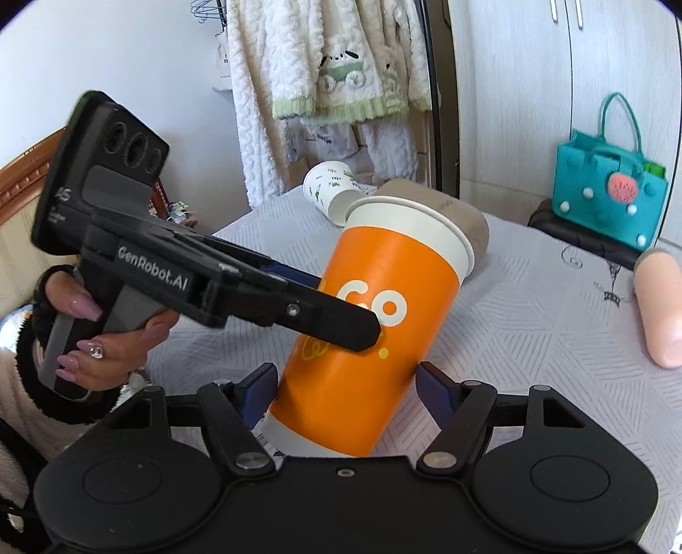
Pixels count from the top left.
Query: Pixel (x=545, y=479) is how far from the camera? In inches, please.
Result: 1.7 in
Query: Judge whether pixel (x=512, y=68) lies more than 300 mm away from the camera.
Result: Yes
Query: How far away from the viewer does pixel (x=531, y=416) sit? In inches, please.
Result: 2.6 in
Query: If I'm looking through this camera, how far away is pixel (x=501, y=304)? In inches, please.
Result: 10.0 in
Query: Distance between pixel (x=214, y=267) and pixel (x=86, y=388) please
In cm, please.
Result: 14.1 cm
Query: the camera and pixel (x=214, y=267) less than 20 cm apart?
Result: Yes
